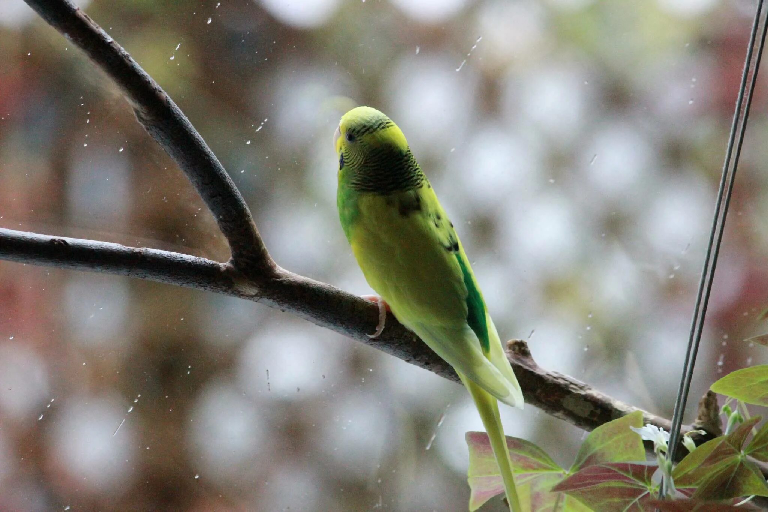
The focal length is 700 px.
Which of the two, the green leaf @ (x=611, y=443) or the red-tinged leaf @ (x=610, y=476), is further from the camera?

Looks like the green leaf.

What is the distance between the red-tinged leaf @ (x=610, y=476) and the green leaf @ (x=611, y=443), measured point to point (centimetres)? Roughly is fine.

About 5cm apart.

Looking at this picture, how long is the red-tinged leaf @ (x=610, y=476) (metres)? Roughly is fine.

I'd guess 0.04m.

